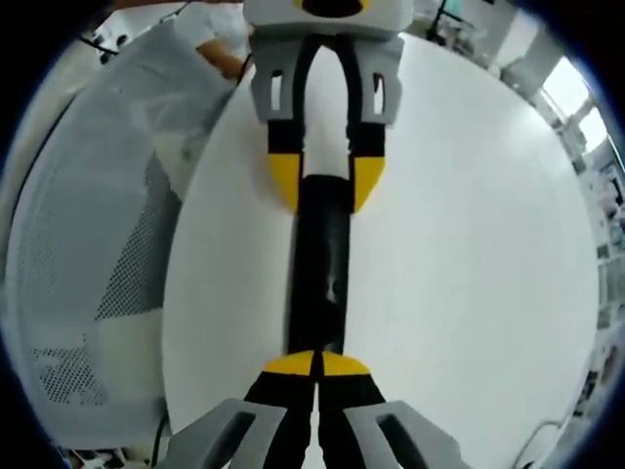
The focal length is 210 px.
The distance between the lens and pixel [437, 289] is 146 mm.
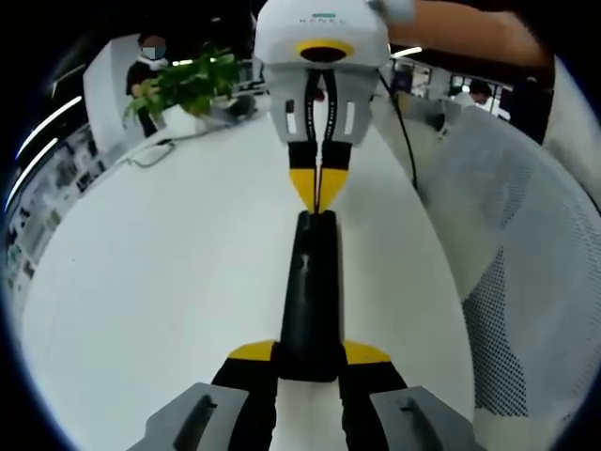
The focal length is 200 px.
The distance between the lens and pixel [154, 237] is 194 mm.
